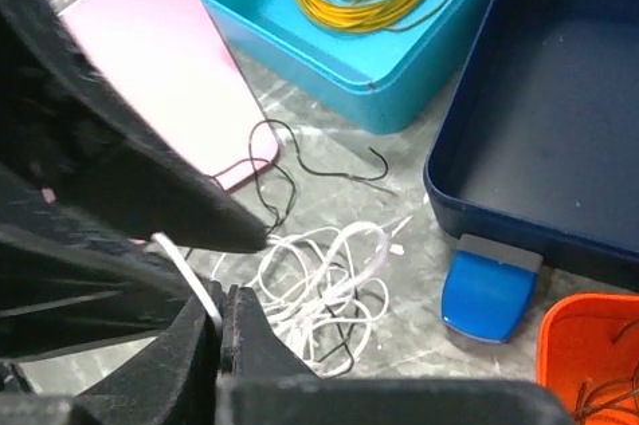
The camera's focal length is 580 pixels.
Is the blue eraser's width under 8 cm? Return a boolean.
True

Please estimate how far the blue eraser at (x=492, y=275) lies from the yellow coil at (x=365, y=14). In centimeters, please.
20.8 cm

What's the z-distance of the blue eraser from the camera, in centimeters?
30.9 cm

